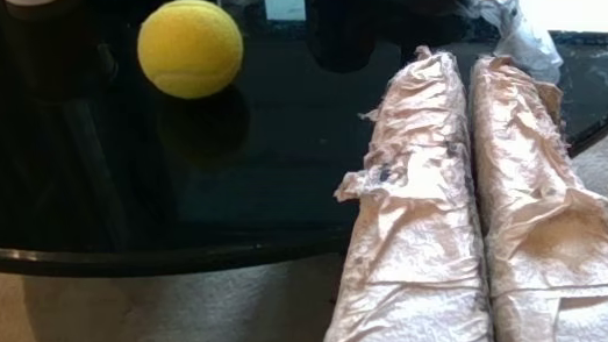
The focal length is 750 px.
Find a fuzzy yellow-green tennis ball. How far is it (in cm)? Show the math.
Location: (187, 36)
Edges: (137, 48), (242, 48)
Span in pixels = 242 − 137 = 105 px
True span ≈ 6.7 cm
Depth = focal length × true span / span in pixels = 750 × 6.7 / 105 = 47.9 cm
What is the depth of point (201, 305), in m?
0.898
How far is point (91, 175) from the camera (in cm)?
45.9
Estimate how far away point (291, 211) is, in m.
0.438
